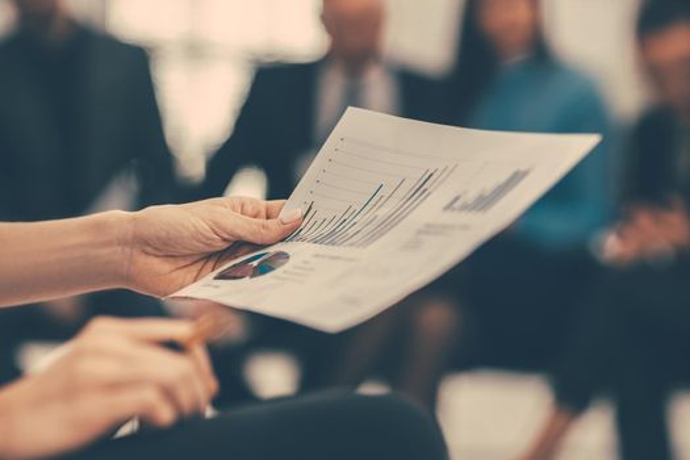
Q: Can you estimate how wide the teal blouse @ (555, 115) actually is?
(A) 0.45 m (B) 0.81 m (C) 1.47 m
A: A
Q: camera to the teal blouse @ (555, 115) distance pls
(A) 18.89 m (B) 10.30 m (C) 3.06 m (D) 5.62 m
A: C
